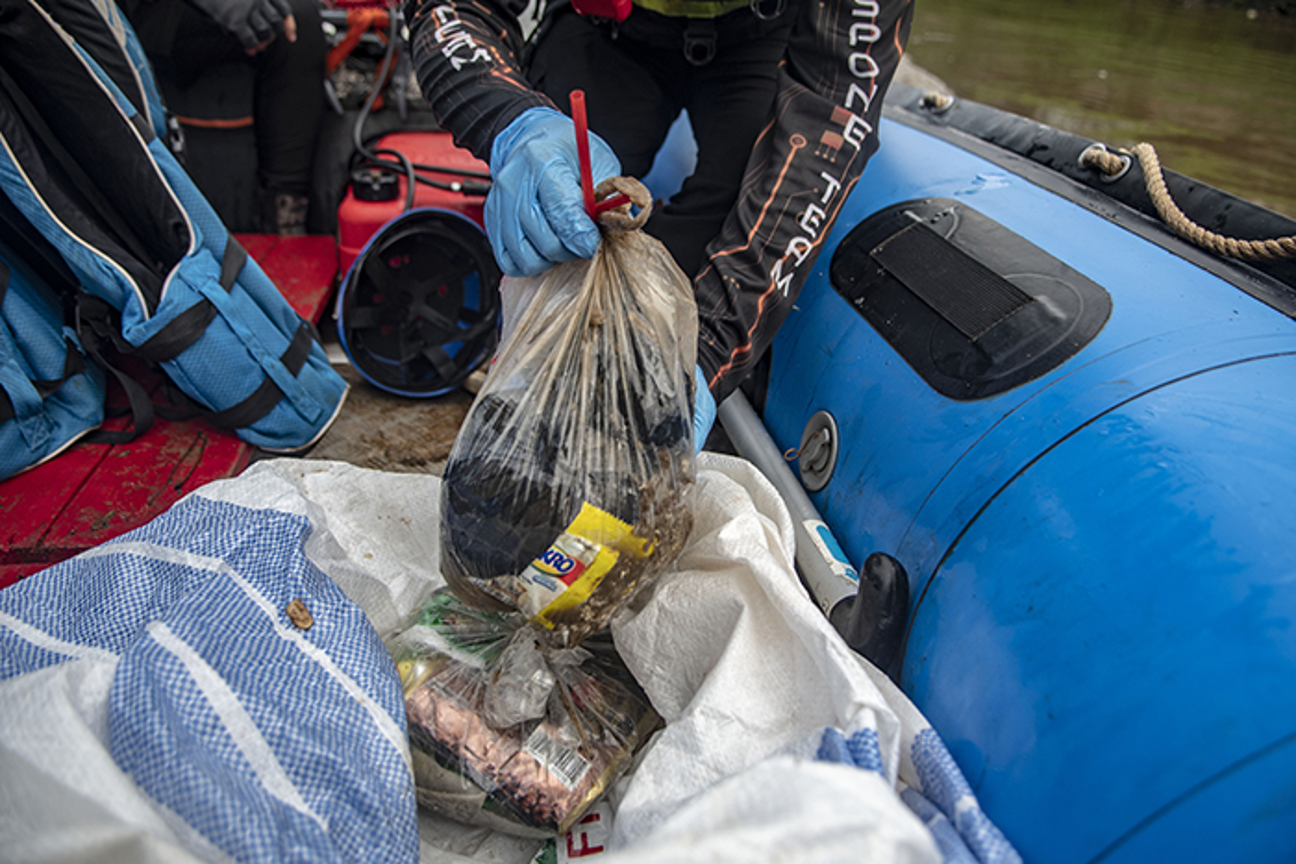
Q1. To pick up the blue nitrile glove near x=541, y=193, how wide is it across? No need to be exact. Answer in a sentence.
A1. The width across the blue nitrile glove near x=541, y=193 works out to 4in.

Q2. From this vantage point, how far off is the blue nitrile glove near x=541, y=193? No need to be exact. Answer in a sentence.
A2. The blue nitrile glove near x=541, y=193 lies at roughly 27in from the camera.

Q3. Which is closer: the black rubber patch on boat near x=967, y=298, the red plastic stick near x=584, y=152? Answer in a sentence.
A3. Looking at the black rubber patch on boat near x=967, y=298 and the red plastic stick near x=584, y=152, the camera sits closer to the red plastic stick.

